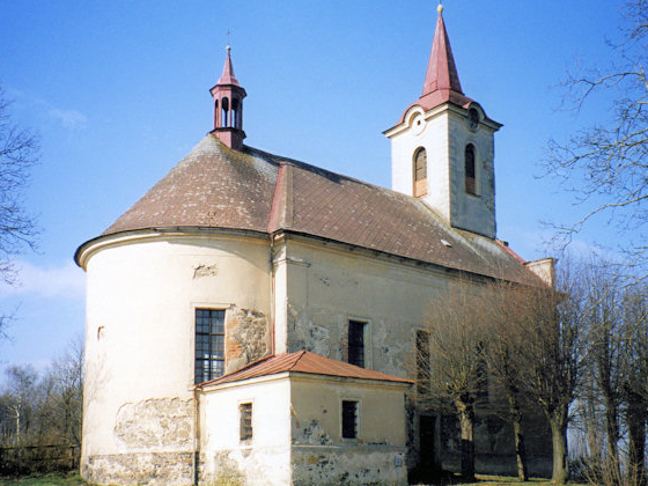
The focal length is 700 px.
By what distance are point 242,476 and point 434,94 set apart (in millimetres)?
21494

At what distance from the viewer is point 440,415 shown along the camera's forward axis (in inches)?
951

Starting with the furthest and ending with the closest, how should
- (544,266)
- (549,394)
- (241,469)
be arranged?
(544,266) → (549,394) → (241,469)

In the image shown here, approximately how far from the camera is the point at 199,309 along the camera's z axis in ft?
67.5

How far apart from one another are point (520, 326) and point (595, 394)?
11.5 ft

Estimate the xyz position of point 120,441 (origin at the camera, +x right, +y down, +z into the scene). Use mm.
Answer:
(-5767, 5635, 19756)

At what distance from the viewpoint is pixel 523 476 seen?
903 inches

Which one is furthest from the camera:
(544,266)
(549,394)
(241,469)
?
(544,266)

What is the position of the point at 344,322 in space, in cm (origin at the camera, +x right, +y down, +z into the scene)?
(64, 251, 2212)

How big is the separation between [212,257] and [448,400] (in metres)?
9.17

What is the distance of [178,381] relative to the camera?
65.4ft

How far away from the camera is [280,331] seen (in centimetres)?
2071

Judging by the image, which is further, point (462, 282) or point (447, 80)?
point (447, 80)

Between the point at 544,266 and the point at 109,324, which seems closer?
the point at 109,324

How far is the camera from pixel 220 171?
23301mm

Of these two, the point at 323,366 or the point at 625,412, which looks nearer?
the point at 323,366

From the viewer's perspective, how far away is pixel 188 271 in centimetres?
2063

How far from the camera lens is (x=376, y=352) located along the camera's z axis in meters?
22.9

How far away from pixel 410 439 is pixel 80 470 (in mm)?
10599

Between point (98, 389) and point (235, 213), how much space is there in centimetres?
669

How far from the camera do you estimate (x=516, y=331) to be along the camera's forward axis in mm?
22861

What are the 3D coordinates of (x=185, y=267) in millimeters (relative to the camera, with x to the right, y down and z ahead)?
(-4098, 737, 20627)

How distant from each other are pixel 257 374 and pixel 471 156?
750 inches
